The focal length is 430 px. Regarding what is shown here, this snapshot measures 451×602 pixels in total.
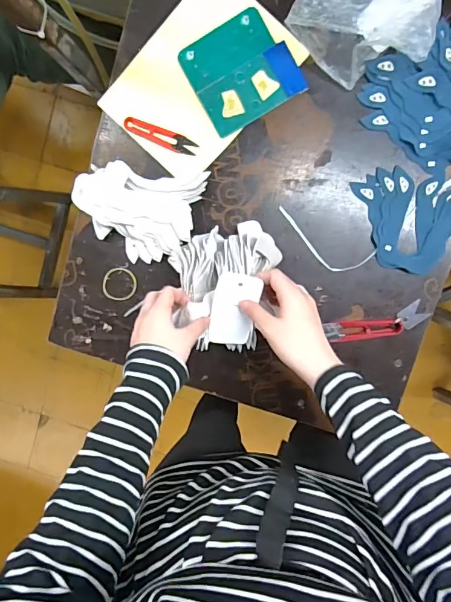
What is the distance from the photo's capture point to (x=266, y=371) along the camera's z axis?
609 millimetres

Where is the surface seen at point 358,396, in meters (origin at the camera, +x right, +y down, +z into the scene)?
(0.129, 0.093, 0.422)

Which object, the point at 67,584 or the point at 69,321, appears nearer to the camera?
the point at 67,584

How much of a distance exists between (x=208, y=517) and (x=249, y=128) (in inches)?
17.97

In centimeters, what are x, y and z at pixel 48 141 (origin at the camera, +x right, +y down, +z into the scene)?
(-52.4, -47.4, 128.6)

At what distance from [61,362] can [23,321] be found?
17.3 centimetres

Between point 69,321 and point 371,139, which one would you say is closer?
point 371,139

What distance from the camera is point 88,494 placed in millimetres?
372

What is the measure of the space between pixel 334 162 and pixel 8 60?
567mm

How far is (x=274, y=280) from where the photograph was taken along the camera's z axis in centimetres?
48.6

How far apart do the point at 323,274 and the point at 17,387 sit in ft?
3.843

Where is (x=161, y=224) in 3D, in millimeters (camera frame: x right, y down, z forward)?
(-80, -96, 543)

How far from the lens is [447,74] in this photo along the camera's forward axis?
0.516 m

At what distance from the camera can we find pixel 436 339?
1.320 metres

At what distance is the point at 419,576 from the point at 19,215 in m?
1.302

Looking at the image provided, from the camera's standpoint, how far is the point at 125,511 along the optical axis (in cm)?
39.1

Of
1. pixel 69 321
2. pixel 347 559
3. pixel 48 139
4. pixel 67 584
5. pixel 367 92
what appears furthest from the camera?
pixel 48 139

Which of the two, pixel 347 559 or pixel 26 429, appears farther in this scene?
pixel 26 429

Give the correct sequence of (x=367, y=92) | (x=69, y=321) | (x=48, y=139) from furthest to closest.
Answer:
(x=48, y=139) → (x=69, y=321) → (x=367, y=92)

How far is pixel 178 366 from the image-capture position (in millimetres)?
456

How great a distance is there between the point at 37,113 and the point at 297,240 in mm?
1040

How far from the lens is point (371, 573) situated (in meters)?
0.365

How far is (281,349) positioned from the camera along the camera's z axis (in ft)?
1.514
